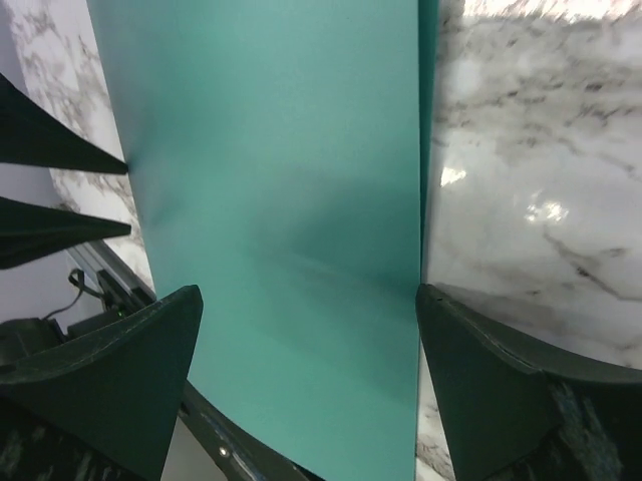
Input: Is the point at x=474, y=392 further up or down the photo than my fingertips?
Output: Down.
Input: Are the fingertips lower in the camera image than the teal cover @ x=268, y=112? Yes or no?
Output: Yes.
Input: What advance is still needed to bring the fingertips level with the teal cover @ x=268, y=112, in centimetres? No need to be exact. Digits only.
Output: 8
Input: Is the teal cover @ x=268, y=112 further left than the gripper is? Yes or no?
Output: Yes.
